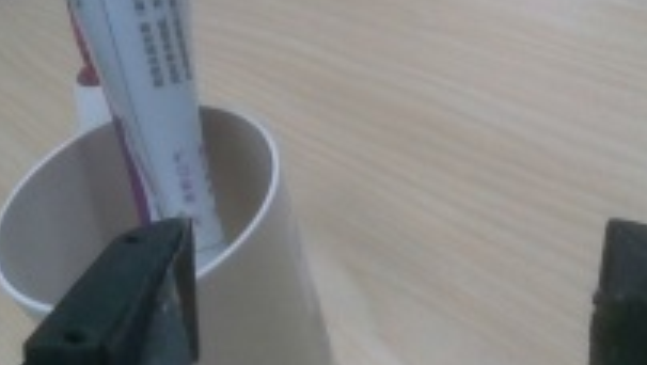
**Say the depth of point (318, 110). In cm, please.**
about 35.8 cm

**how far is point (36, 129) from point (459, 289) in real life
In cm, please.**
about 26.7 cm

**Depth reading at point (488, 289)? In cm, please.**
about 25.4 cm

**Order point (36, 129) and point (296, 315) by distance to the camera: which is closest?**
point (296, 315)

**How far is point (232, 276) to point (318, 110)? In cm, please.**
about 20.7 cm

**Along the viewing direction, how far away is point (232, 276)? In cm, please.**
about 16.1 cm

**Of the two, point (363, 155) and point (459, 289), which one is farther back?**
point (363, 155)

